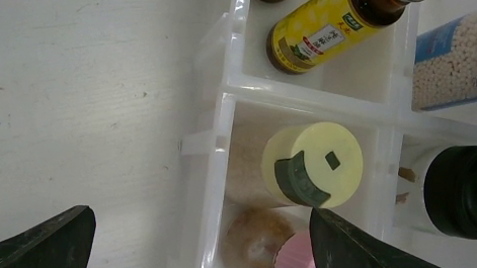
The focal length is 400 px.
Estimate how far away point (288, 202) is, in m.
0.230
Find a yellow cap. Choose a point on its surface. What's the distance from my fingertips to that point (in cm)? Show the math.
Where the fingertips would meet: pixel (199, 216), depth ≈ 14.9 cm
Yellow cap: pixel (313, 162), depth ≈ 21.0 cm
Forward = object depth − fingertip depth = 21.0 − 14.9 = 6.1 cm
Right of the fingertips ≈ 5.8 cm
Down from the fingertips ≈ -2.2 cm
Total distance = √(forward² + right² + down²) = √(6.1² + 5.8² + (-2.2)²) = 8.7 cm
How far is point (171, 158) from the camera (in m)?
0.297
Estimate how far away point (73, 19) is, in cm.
27.2
